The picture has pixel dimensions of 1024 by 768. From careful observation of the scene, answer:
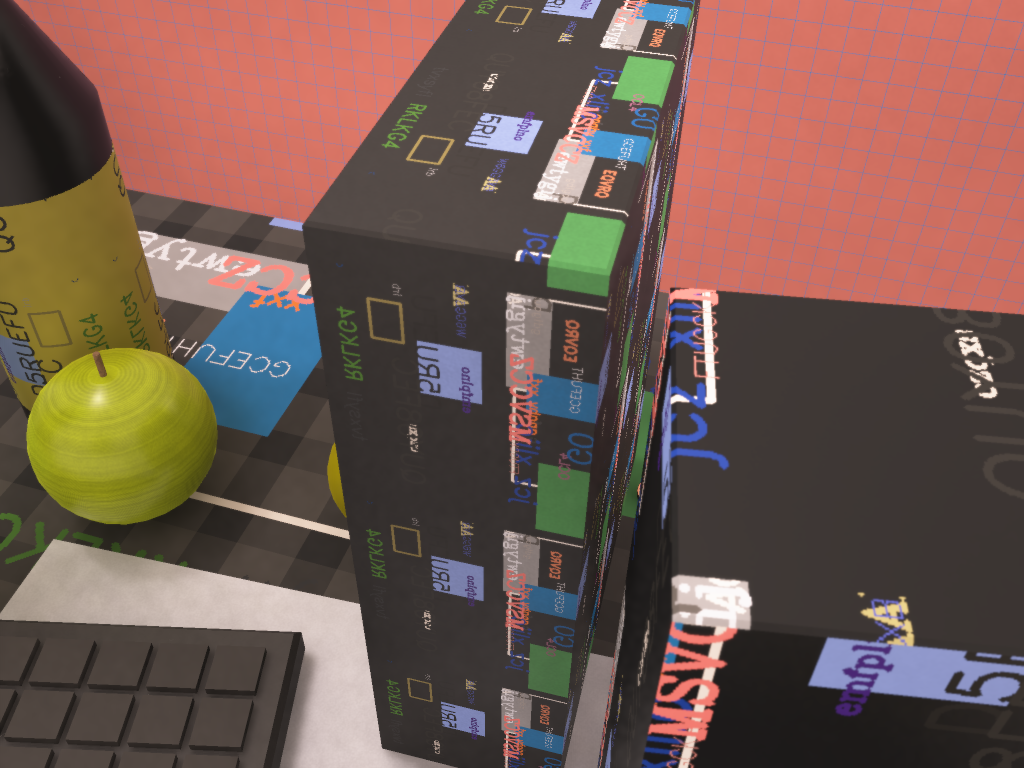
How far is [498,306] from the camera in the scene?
0.189 metres

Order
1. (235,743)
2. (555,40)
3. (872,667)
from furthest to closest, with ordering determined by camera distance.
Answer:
(235,743) > (555,40) > (872,667)

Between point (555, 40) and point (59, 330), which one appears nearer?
point (555, 40)

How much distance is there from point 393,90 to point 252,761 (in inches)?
19.29

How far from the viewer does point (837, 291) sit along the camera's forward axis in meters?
0.684

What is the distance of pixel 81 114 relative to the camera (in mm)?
347

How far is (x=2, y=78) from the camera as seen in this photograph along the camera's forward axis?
32.7 centimetres

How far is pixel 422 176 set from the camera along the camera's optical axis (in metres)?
0.199

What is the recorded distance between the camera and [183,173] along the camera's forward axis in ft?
2.587

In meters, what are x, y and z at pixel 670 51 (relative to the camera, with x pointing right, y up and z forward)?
(0.038, 0.080, 0.242)

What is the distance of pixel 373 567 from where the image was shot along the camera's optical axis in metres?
0.257

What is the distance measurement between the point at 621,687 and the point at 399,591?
0.219 feet

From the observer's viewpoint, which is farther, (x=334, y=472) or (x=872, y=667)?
(x=334, y=472)

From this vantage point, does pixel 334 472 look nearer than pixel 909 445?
No

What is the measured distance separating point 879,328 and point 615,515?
0.186 metres

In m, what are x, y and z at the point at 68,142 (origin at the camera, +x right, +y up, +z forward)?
(-0.151, 0.082, 0.344)

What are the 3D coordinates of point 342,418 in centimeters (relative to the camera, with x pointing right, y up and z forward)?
(-3.7, -0.8, 22.1)

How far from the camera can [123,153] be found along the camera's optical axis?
2.602 ft

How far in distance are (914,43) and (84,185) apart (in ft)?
1.466

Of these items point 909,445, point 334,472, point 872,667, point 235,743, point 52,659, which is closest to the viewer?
point 872,667

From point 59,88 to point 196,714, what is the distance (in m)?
0.212

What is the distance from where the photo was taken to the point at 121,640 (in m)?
0.338
